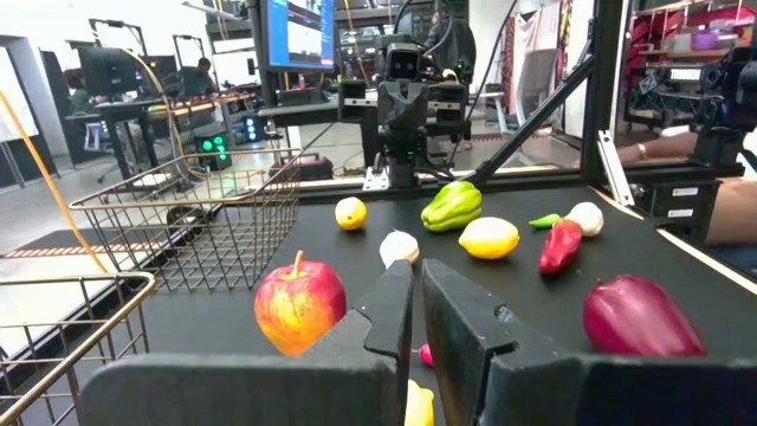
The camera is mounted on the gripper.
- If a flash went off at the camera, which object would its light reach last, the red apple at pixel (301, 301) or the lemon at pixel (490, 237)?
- The lemon.
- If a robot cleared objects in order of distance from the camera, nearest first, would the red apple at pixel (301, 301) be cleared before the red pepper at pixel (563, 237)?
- Yes.
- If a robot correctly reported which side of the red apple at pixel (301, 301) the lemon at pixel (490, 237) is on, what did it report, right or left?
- Right.
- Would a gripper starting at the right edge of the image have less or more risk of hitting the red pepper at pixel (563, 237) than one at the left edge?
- More.
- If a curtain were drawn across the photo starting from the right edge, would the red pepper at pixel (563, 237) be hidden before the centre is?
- Yes.
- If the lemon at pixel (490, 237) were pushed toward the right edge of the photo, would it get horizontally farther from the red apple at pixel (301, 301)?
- Yes.
